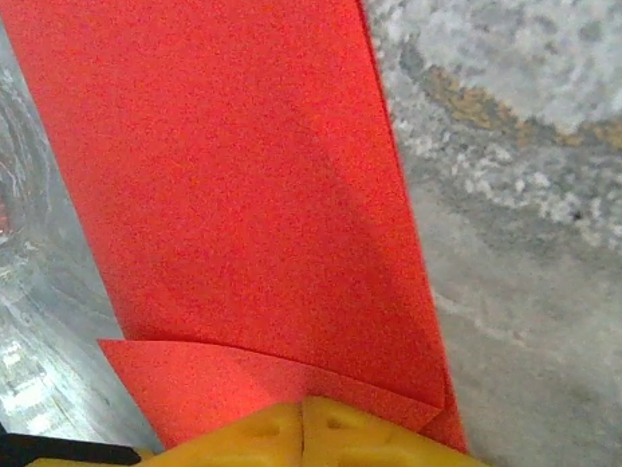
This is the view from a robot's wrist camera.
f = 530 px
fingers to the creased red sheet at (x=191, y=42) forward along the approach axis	0.8 inches
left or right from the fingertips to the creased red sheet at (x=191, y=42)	Left
